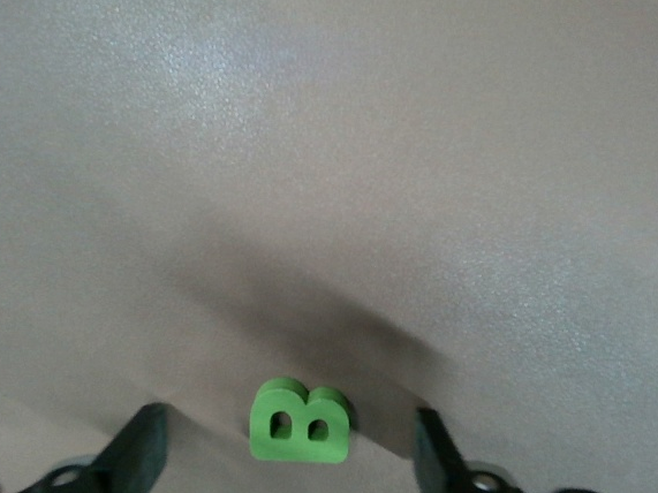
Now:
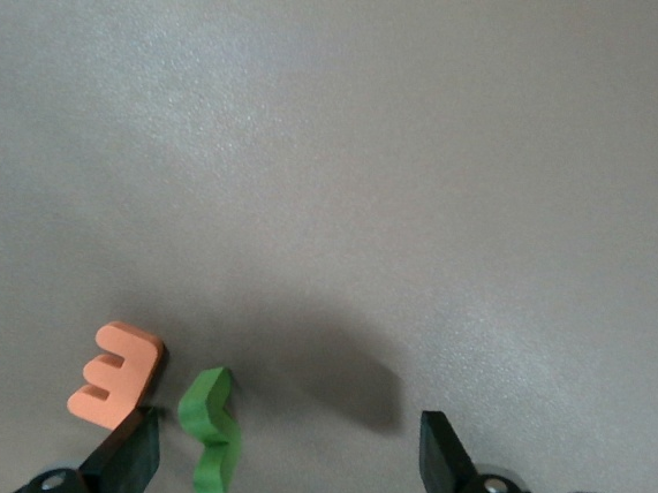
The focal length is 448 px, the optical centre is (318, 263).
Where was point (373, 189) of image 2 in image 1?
[59, 342]
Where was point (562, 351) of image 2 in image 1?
[304, 472]
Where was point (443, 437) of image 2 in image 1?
on the gripper
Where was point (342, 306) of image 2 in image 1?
[61, 456]
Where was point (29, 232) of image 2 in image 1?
out of view
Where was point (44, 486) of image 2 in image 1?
on the gripper
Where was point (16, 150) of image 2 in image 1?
out of view
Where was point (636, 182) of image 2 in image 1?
[353, 287]
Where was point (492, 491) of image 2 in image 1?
on the gripper
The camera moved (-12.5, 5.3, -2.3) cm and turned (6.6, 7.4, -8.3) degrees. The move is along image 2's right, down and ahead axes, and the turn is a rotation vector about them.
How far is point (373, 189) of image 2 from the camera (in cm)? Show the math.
In image 1: (59, 342)
Lens distortion: small
With the camera's turn undone = (59, 342) rotated by (-6.6, -7.4, 8.3) degrees = (-47, 359)
Shift in x = -47 - 373 = -420 px
Pixels from centre = -47 - 318 = -365 px
Depth = (focal length * move right - pixels from centre * move ahead) / shift = (448 * (-12.5) - (-365) * (-2.3)) / (-420) = (-5600 - 839.5) / (-420) = -6439.5 / (-420) = 15.3 cm
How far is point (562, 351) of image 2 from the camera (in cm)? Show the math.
In image 1: (304, 472)
Lens distortion: small
With the camera's turn undone = (304, 472) rotated by (-6.6, -7.4, 8.3) degrees = (206, 534)
Shift in x = 206 - 562 = -356 px
Pixels from centre = 206 - 318 = -112 px
Depth = (focal length * move right - pixels from centre * move ahead) / shift = (448 * (-12.5) - (-112) * (-2.3)) / (-356) = (-5600 - 257.6) / (-356) = -5857.6 / (-356) = 16.5 cm
